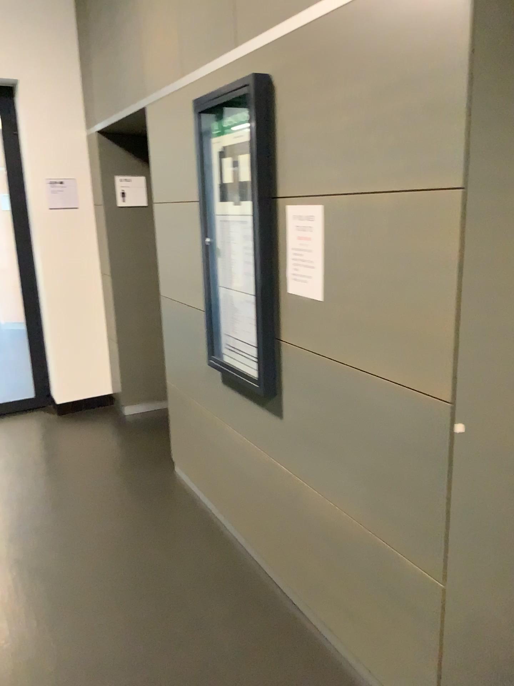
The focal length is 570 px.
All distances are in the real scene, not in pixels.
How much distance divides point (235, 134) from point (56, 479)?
90.9 inches

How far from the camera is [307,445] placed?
203 centimetres

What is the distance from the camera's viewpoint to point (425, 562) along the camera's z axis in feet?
5.11

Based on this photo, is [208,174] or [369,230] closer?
[369,230]

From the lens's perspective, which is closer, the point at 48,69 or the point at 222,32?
the point at 222,32

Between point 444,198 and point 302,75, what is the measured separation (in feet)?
2.34

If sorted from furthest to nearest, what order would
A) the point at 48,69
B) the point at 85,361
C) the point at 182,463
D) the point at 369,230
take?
the point at 85,361, the point at 48,69, the point at 182,463, the point at 369,230

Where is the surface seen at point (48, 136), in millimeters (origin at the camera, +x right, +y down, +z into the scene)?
(-1518, -1452, 4168)

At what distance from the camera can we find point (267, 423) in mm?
2283

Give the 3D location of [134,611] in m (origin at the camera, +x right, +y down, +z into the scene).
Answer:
(-0.49, 1.10, 2.28)

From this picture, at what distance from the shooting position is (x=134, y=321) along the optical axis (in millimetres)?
4348

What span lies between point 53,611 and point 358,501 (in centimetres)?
138

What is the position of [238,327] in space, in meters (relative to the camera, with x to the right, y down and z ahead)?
(-0.07, -0.04, 2.39)

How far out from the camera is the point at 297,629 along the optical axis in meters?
2.16

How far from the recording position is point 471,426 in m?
1.43

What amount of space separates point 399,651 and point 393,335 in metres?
0.96

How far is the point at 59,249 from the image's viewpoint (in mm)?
4332

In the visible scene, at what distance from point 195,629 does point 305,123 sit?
186 centimetres

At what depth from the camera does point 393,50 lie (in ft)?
4.57

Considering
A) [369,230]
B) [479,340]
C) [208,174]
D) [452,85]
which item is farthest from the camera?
[208,174]

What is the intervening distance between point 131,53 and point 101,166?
1091 millimetres

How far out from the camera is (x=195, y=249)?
8.73 ft

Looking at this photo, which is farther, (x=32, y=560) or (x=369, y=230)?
(x=32, y=560)
